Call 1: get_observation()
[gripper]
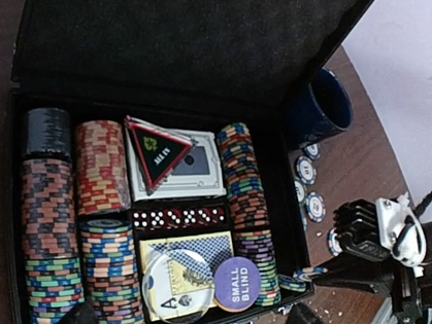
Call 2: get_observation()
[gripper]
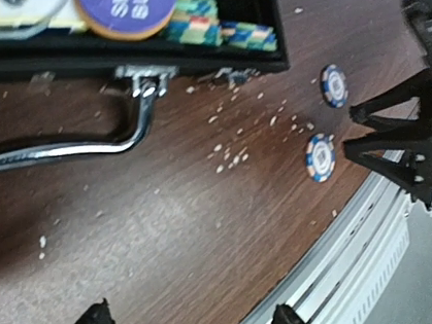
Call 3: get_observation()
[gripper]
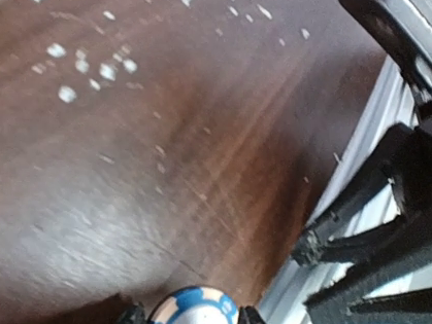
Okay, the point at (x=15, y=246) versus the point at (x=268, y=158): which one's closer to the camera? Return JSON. {"value": "point at (x=15, y=246)"}
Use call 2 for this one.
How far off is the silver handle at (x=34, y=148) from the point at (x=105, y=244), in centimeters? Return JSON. {"value_cm": 6.2}
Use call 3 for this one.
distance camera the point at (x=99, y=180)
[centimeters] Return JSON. {"value_cm": 9.4}
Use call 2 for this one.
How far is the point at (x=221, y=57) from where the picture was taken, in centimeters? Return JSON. {"value_cm": 17.8}
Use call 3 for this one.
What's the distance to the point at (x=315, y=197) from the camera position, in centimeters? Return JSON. {"value_cm": 16.4}
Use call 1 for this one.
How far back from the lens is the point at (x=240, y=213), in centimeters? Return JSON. {"value_cm": 32.2}
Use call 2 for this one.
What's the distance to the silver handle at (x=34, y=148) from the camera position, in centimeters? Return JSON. {"value_cm": 14.0}
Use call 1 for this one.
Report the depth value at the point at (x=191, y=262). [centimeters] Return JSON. {"value_cm": 27.8}
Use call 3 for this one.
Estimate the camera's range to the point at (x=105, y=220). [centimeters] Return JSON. {"value_cm": 9.4}
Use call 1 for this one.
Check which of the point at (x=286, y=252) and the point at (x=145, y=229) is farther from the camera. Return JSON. {"value": "point at (x=286, y=252)"}
